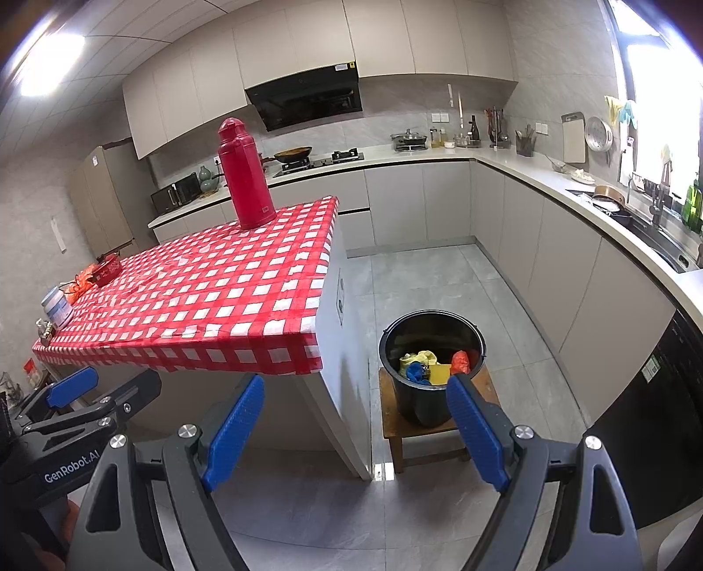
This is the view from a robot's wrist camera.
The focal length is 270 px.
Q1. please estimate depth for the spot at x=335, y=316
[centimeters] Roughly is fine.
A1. ~66 cm

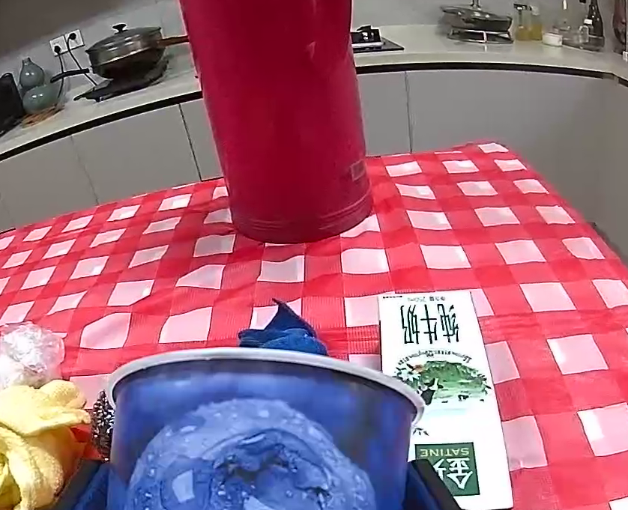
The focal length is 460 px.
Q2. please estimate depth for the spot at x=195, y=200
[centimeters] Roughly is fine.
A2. ~49 cm

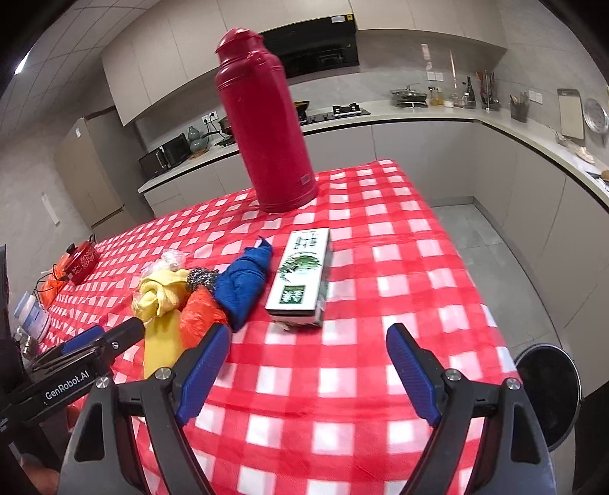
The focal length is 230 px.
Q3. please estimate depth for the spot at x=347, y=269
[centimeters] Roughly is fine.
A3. ~30 cm

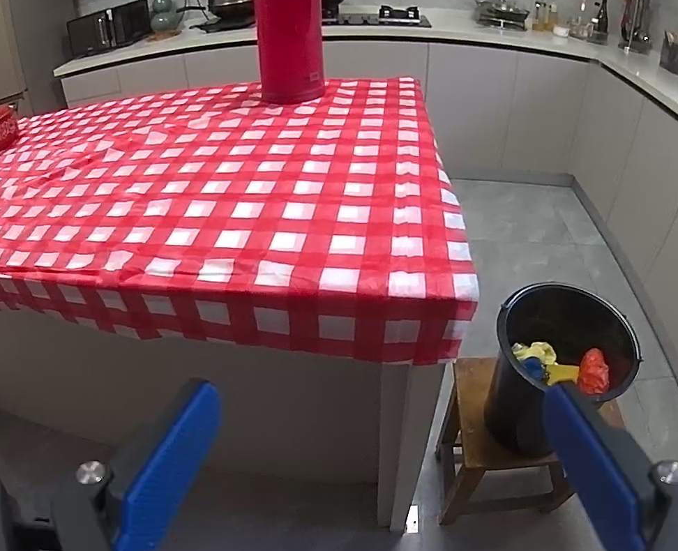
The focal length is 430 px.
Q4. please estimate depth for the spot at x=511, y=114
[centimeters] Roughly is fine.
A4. ~194 cm

